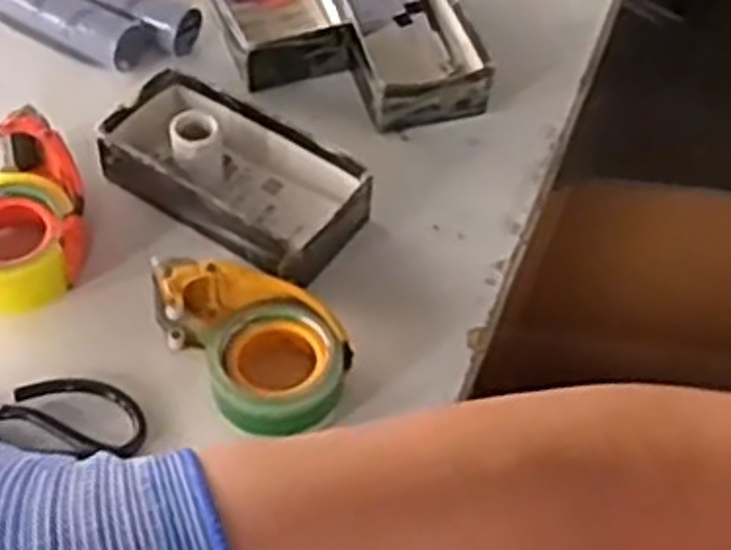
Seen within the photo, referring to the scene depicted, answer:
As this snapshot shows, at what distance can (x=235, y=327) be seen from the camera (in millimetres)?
791

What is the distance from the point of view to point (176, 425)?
77.3cm

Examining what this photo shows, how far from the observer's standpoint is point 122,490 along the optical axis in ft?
0.798

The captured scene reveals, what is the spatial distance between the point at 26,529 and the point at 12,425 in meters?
0.576

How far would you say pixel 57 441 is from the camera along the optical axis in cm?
77.5

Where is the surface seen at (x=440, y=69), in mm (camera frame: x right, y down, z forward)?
(69, -192, 1029)

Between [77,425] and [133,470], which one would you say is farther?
[77,425]

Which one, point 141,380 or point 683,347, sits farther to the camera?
point 683,347

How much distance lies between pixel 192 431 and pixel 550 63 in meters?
0.522

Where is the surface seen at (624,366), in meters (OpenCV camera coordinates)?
(0.393, 0.140, 1.719)

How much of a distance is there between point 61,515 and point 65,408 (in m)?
0.570

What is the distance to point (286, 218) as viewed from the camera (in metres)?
0.915

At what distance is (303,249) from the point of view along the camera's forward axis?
831 mm

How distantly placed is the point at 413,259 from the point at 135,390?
9.83 inches

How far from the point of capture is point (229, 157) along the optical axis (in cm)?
93.3

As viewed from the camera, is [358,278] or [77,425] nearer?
[77,425]

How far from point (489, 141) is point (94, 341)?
40.5 cm

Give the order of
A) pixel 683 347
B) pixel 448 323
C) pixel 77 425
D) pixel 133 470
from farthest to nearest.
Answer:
pixel 683 347
pixel 448 323
pixel 77 425
pixel 133 470

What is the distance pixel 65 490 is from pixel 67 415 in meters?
0.559

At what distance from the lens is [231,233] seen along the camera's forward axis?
868 mm

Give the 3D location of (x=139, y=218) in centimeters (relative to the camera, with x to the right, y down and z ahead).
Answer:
(-19.1, -4.8, 91.4)

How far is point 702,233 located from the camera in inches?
64.65

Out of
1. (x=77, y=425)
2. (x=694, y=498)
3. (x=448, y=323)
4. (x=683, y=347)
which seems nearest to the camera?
(x=694, y=498)
